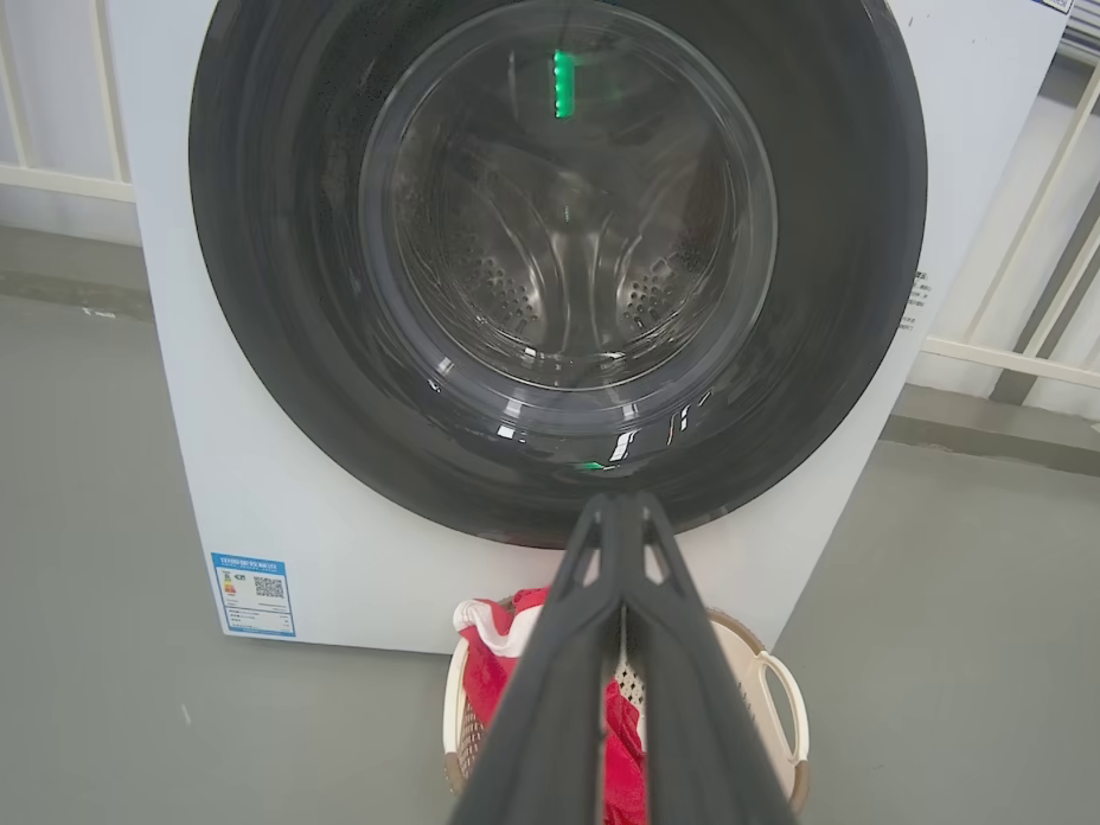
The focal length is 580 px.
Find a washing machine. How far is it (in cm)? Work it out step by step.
Location: (555, 232)
Edge pixels: (158, 325), (926, 325)
Apparent size = 926 - 158 = 768 px
Actual size ~ 61.9 cm
Depth = focal length * actual size / apparent size = 580 * 61.9 / 768 = 46.7 cm
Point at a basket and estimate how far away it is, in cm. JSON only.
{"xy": [749, 659], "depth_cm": 58.9}
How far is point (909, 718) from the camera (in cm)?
73.7
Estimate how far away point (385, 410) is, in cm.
45.6
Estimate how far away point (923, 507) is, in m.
1.233
